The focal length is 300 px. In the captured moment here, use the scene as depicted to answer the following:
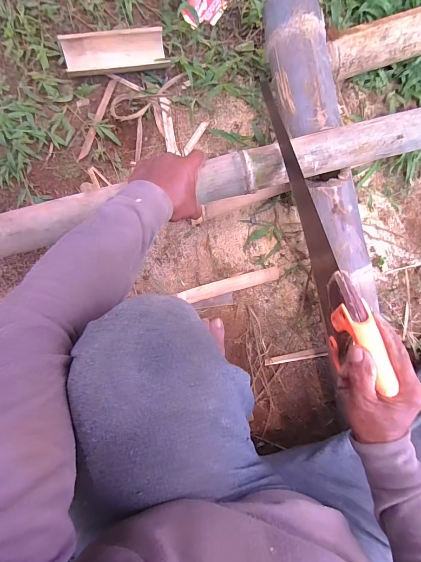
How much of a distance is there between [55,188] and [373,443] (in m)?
0.66

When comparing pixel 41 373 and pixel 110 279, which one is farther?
pixel 110 279

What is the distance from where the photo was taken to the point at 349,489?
1.381ft

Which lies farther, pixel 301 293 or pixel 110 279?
pixel 301 293

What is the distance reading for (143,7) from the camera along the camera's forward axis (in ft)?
2.05

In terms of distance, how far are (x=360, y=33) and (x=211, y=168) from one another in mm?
460

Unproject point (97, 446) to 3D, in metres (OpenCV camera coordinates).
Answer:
(-0.075, 0.109, 0.199)

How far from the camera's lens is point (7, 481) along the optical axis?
14.4 centimetres

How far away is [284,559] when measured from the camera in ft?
0.67

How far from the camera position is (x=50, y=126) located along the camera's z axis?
22.99 inches

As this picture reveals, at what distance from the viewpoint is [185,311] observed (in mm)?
246

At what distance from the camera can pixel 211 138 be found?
0.64 metres

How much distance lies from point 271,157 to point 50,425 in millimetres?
427

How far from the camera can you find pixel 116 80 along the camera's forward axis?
0.62 metres

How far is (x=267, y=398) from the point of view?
0.61 meters

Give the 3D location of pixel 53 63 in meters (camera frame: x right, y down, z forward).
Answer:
(-0.311, -0.432, 0.601)

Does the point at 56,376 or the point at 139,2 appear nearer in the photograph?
the point at 56,376

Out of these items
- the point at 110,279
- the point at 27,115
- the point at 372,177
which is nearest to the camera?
the point at 110,279

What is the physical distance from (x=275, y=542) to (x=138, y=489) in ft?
0.35

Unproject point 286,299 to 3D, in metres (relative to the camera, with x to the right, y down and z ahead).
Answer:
(0.160, 0.039, 0.636)

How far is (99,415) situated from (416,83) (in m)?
0.89

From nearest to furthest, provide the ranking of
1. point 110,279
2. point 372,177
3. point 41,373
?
point 41,373 → point 110,279 → point 372,177

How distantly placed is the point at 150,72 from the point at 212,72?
0.427ft
